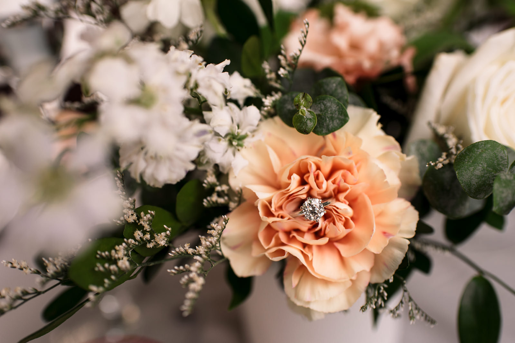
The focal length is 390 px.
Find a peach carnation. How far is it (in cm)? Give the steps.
Pixel: (345, 221)
Edges: (239, 275), (395, 141)
Span in the image = sqrt((395 - 239)**2 + (275 - 141)**2) = 206 px
Physical span ~ 7.4 cm
Depth = focal length * physical span / span in the image = 390 * 7.4 / 206 = 14.0 cm
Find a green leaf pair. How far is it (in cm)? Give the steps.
Pixel: (318, 107)
Edges: (280, 118), (348, 98)
Span in the image = sqrt((348 - 280)**2 + (118 - 98)**2) = 71 px
Physical span ~ 2.5 cm
Depth = focal length * physical span / span in the image = 390 * 2.5 / 71 = 13.7 cm
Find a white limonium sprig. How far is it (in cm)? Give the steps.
Pixel: (198, 266)
Edges: (182, 314), (223, 215)
Span in the image = sqrt((223 - 182)**2 + (314 - 215)**2) = 107 px
Physical span ~ 3.6 cm
Depth = focal length * physical span / span in the image = 390 * 3.6 / 107 = 13.1 cm
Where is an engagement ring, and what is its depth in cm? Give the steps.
Pixel: (313, 209)
Edges: (294, 215), (330, 203)
Span in the image = sqrt((330 - 294)**2 + (215 - 203)**2) = 38 px
Physical span ~ 1.3 cm
Depth = focal length * physical span / span in the image = 390 * 1.3 / 38 = 13.3 cm
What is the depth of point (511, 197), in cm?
12.9
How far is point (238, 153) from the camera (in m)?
0.14
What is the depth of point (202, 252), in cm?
13.1
